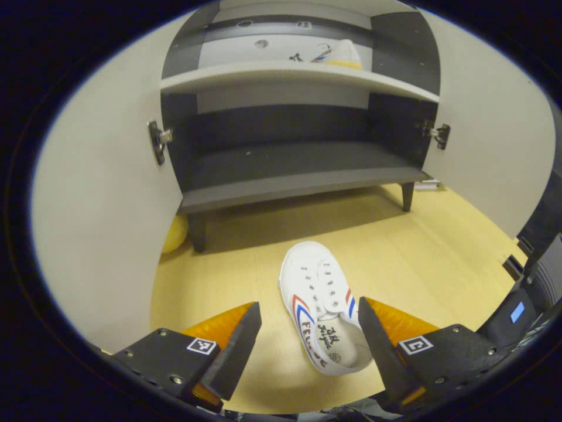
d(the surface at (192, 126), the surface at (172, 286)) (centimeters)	37.9
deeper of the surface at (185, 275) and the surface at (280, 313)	surface at (185, 275)
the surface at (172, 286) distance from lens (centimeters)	26.7
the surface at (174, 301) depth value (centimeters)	24.3
